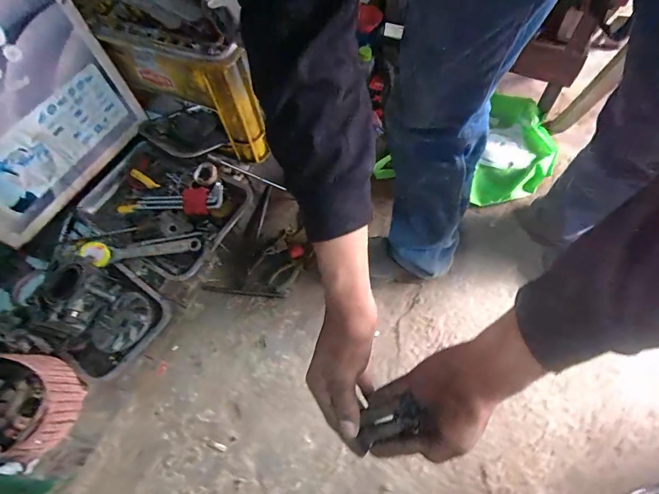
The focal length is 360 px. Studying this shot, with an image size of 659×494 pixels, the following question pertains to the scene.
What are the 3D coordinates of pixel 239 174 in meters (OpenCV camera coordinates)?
(-0.217, -0.176, 0.878)

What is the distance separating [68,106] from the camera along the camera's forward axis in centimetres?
71.2

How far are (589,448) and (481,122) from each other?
64.1 centimetres

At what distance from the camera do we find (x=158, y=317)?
2.247ft

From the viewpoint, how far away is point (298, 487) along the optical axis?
674 mm

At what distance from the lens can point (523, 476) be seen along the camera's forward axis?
67.6cm

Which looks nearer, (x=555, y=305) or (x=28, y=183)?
(x=555, y=305)

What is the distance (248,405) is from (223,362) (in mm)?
104

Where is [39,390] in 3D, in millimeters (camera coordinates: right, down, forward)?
(-441, 218, 553)

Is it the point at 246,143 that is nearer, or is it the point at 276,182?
the point at 246,143

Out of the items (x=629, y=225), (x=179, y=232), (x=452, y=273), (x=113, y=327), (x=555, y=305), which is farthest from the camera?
(x=452, y=273)

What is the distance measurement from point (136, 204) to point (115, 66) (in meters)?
0.301

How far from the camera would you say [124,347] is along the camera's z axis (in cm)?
64.0

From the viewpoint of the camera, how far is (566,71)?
0.884m

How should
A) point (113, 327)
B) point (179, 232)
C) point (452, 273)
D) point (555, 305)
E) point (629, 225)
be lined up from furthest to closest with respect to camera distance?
point (452, 273) > point (179, 232) > point (113, 327) > point (555, 305) > point (629, 225)

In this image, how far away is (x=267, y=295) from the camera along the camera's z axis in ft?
2.746

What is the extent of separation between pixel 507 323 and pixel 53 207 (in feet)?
2.816

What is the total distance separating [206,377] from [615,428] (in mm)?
816

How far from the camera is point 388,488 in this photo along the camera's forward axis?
0.664m

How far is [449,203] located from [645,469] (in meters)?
0.602

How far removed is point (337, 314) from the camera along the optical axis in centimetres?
32.3

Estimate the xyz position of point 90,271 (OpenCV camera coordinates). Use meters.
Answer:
(-0.449, 0.046, 0.682)

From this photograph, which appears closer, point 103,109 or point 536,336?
point 536,336
